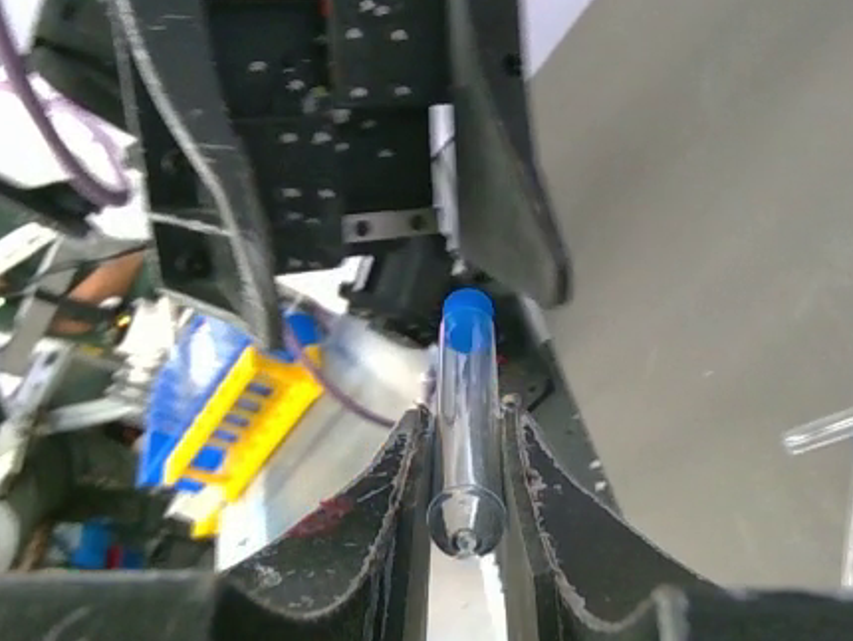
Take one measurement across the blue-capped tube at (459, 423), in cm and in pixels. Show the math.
Physical size ≈ 1.1 cm
Edge pixels: (435, 423), (498, 423)
Size in the image = 498 - 435 = 63 px
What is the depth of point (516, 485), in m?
0.11
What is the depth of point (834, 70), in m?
0.49
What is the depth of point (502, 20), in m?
0.24
